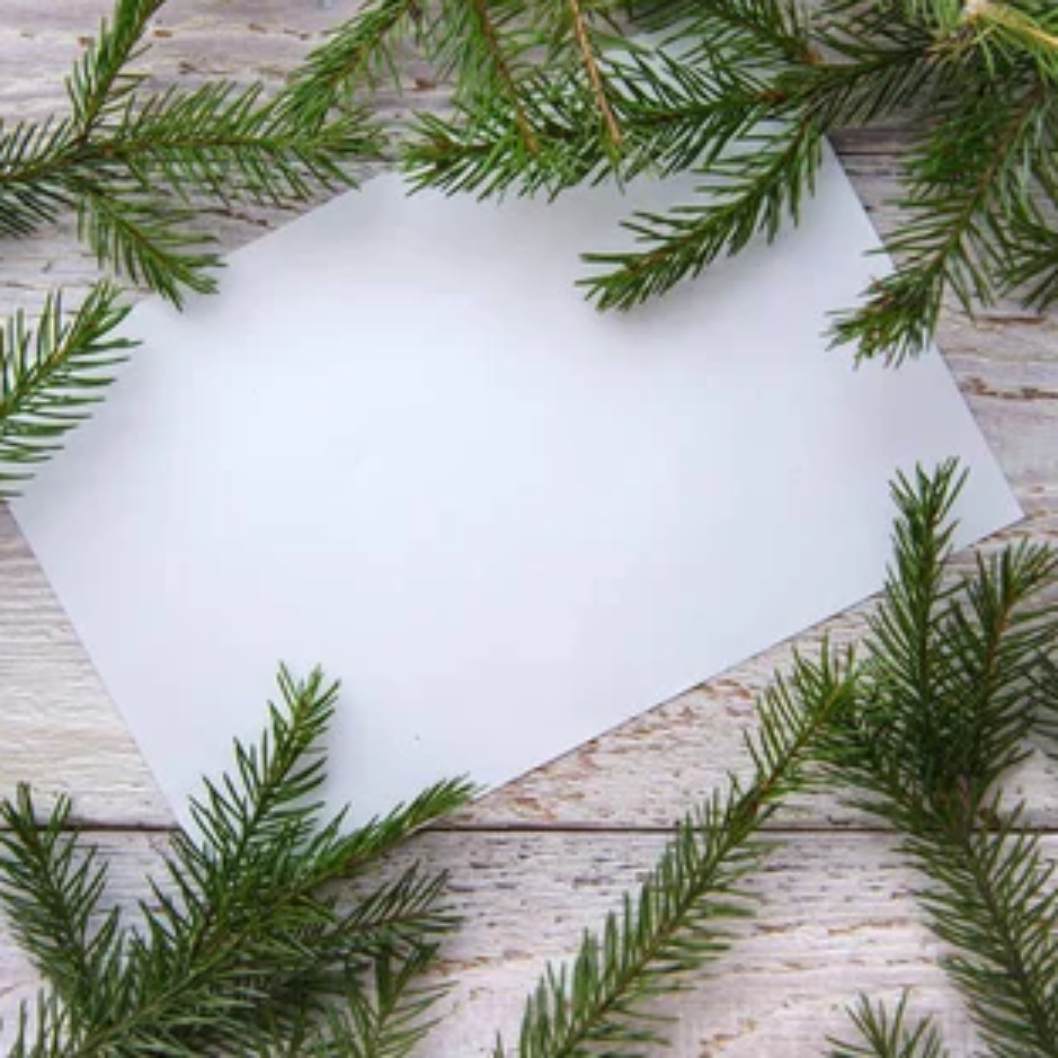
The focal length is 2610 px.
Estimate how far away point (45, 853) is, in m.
0.64
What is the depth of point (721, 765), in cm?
65.3
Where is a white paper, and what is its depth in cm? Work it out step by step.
Pixel: (481, 485)
Endpoints: (49, 566), (954, 390)
Size in pixels = √((954 - 49)² + (566 - 390)²) = 922 px
Physical size ≈ 23.2 cm
Distance from the camera = focal length × physical size / size in pixels = 2610 × 23.2 / 922 = 65.7 cm
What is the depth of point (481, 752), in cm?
65.3
